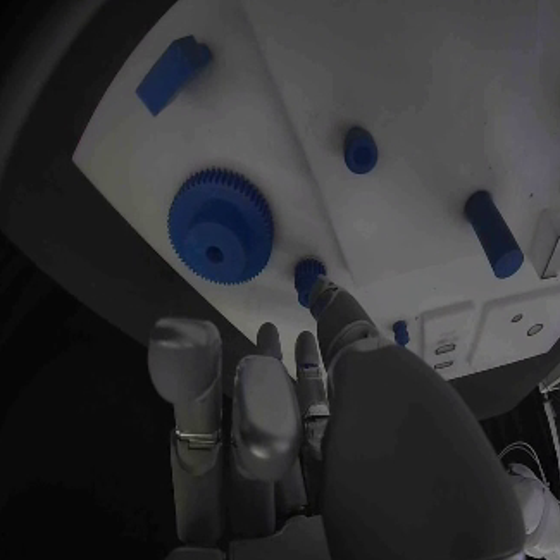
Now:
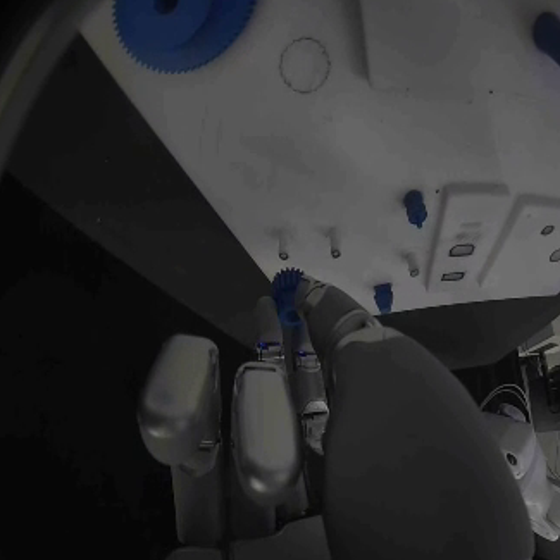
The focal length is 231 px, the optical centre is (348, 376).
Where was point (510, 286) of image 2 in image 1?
[499, 359]
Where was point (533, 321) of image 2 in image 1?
[533, 374]
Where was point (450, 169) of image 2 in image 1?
[423, 304]
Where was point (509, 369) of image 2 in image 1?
[532, 408]
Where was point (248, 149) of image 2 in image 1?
[279, 315]
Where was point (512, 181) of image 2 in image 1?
[476, 296]
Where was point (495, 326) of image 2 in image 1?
[497, 386]
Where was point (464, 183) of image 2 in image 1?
[436, 308]
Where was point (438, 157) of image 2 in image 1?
[412, 300]
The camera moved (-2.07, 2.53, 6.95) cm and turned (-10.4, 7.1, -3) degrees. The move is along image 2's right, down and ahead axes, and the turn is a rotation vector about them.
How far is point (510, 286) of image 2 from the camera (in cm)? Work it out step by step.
In image 1: (499, 359)
Lens distortion: too large to triangulate
Estimated depth ≈ 23.9 cm
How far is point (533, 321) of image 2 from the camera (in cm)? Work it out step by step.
In image 1: (533, 374)
Lens distortion: too large to triangulate
Estimated depth ≈ 35.0 cm
